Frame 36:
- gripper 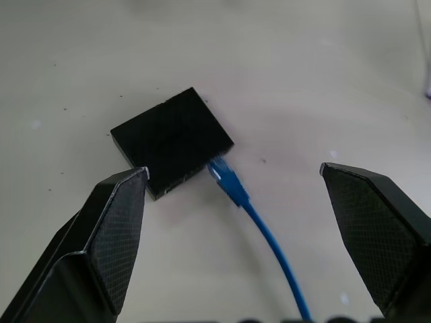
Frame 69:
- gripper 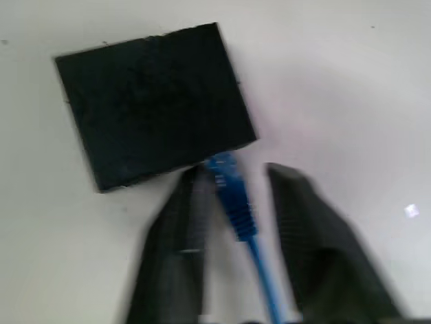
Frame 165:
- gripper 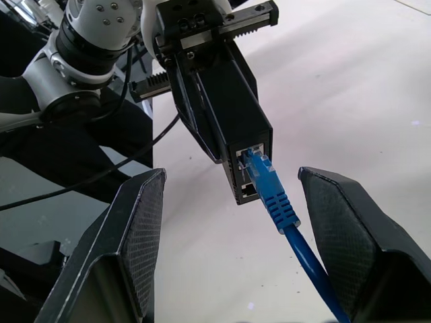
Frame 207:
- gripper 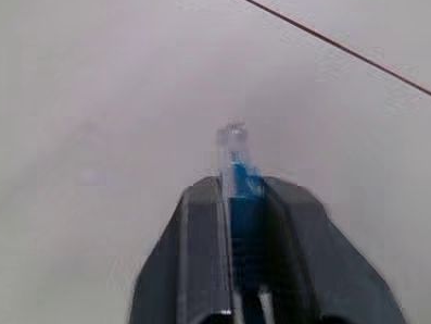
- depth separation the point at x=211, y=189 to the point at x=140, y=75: 0.088 meters.
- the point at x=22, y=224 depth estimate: 0.136 meters.
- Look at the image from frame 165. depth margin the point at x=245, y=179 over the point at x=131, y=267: 0.059 meters.
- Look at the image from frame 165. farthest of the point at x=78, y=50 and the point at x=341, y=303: The point at x=78, y=50.
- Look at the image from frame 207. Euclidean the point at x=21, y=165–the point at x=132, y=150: 0.041 meters.
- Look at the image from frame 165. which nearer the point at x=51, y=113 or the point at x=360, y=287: The point at x=360, y=287.
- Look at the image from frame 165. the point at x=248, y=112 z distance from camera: 0.109 meters.
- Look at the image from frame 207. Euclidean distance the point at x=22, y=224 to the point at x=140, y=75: 0.074 meters.
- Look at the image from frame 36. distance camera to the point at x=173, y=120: 0.157 meters.
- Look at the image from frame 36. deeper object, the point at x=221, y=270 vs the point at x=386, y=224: The point at x=221, y=270.
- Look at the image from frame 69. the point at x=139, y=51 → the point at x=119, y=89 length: 0.015 meters.
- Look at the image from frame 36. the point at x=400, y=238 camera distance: 0.062 meters.
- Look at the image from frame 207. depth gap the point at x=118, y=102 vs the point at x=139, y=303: 0.100 meters.
